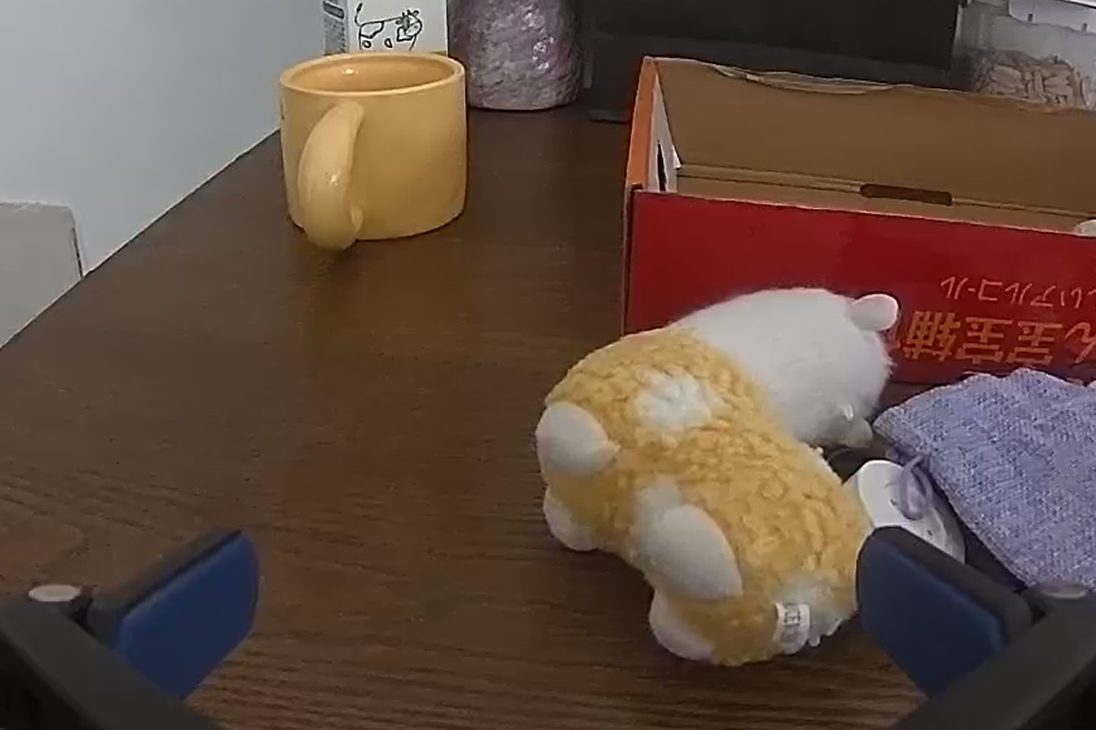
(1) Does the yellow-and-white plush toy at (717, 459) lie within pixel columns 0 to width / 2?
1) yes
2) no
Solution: 2
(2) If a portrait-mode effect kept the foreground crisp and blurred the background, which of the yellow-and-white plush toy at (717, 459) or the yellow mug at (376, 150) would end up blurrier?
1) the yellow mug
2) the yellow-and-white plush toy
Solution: 1
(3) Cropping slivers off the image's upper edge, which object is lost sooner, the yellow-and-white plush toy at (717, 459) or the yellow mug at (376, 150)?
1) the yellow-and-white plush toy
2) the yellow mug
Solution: 2
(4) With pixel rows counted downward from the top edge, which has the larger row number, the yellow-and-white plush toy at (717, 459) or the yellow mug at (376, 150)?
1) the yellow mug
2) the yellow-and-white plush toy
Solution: 2
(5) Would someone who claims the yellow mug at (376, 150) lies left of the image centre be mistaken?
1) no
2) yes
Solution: 1
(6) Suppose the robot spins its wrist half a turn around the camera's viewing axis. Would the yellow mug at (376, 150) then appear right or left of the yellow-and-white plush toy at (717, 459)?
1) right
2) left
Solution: 1
